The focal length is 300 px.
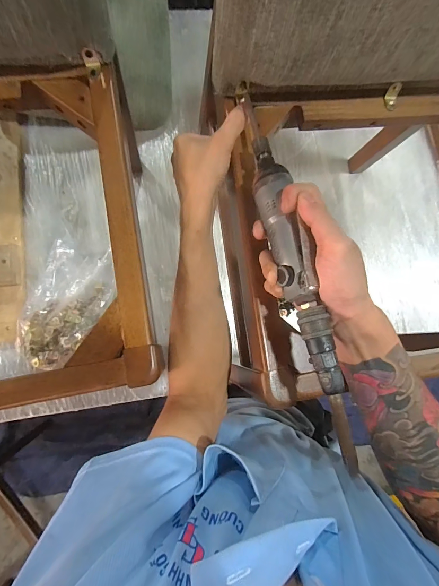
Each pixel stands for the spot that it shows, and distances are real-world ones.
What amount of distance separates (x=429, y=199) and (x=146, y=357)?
91.0cm

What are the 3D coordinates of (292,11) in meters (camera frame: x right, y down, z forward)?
(0.064, -0.248, 0.269)

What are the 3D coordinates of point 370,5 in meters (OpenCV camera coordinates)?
(0.137, -0.261, 0.277)

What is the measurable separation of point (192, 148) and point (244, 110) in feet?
0.241

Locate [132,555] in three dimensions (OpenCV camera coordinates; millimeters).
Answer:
(-58, 175, 203)

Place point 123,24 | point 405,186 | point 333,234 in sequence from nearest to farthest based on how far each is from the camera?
point 333,234 < point 123,24 < point 405,186

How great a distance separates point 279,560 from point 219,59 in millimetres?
432

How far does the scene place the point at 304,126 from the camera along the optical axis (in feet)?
1.293

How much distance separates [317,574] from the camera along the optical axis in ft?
0.675

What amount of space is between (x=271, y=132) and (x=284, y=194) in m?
0.157

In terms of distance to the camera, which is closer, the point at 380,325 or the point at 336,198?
the point at 380,325

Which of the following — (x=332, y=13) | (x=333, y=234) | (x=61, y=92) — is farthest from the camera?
(x=61, y=92)

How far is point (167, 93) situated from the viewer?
29.97 inches

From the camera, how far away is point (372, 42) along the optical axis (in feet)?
1.023

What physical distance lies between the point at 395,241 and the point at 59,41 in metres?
0.812

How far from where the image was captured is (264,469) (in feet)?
1.044

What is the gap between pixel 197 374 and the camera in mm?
359

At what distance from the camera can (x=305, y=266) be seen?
0.265m

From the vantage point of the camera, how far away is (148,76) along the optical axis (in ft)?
2.419

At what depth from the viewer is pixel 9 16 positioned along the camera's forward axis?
0.276 metres

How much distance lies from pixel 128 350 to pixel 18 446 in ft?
4.568

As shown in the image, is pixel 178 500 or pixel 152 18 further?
pixel 152 18
